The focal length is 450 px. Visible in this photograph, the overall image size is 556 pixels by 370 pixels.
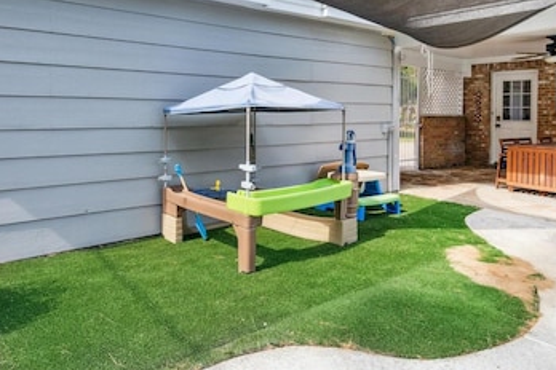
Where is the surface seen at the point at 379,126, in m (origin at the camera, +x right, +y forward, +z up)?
(1.47, 6.97, 0.91)

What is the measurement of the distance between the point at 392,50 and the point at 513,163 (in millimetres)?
2719

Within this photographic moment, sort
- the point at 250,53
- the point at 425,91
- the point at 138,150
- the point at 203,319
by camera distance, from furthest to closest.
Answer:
the point at 425,91, the point at 250,53, the point at 138,150, the point at 203,319

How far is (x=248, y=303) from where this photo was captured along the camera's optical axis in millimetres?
3099

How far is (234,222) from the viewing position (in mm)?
3547

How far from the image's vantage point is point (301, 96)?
3.96m

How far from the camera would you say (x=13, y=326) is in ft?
8.41

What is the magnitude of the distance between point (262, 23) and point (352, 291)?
10.4 ft

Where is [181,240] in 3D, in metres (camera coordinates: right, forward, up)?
(-0.95, 4.35, -0.51)

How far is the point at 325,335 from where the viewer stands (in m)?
2.73

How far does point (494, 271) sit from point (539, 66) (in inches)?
303

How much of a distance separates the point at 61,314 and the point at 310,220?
2.52m

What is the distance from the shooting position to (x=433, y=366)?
8.37 ft

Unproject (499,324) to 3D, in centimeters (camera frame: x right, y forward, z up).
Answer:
(129, 306, -81)

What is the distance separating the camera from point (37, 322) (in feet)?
8.60

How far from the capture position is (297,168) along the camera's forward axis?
19.2 ft

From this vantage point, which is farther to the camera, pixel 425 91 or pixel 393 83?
pixel 425 91

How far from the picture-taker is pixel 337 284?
11.6ft

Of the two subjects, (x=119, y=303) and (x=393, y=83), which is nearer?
(x=119, y=303)

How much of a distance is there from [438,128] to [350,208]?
6.80m

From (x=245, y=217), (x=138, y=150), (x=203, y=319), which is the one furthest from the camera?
(x=138, y=150)

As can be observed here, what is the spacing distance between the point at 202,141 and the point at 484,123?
8226mm

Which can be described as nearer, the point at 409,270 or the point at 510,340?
the point at 510,340
